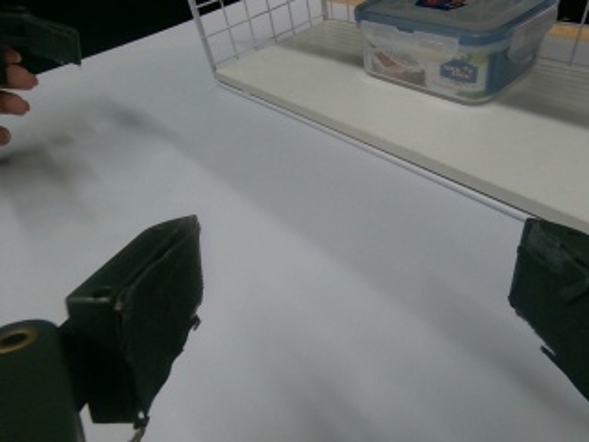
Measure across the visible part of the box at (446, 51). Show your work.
Physical span ≈ 12.0 cm
Endpoints: (364, 51), (536, 51)
Span in the image = 536 - 364 = 172 px
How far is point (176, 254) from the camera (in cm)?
7.1
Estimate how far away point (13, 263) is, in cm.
24.3
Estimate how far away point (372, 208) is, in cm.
23.6
